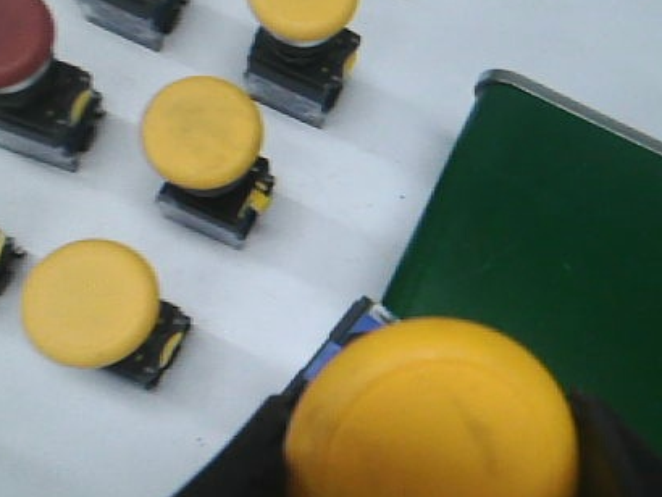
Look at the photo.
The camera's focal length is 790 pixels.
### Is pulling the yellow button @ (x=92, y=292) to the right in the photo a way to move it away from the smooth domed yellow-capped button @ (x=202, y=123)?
No.

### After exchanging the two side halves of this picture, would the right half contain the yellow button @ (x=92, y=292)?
Yes.

